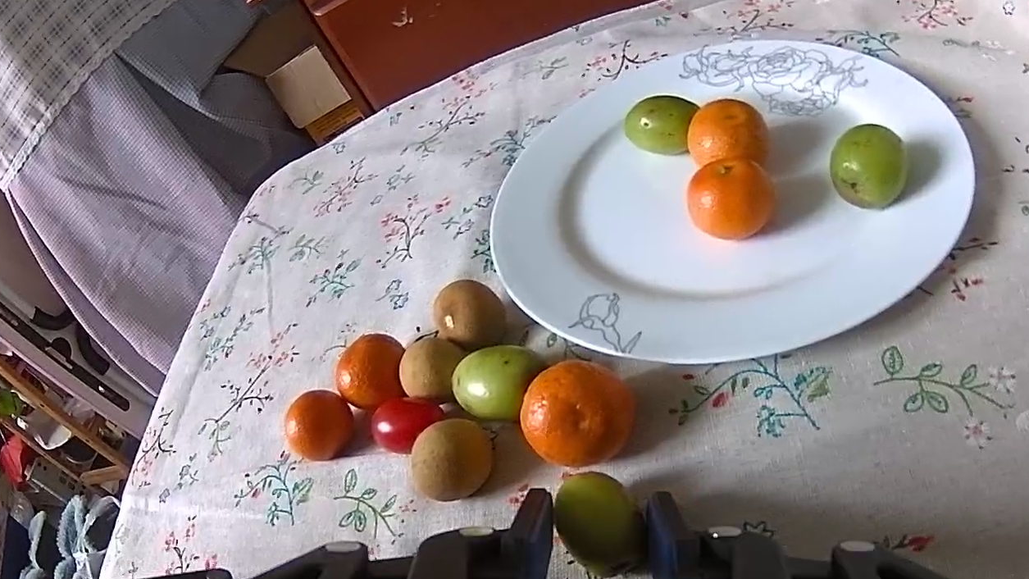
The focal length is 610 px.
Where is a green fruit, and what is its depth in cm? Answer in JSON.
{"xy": [599, 522], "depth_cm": 13.5}
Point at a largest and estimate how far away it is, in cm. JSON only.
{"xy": [577, 412], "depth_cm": 17.4}
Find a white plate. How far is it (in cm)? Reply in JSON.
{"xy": [604, 237], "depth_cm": 24.6}
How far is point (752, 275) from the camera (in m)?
0.206
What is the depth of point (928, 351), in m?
0.169
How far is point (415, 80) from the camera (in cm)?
39.5
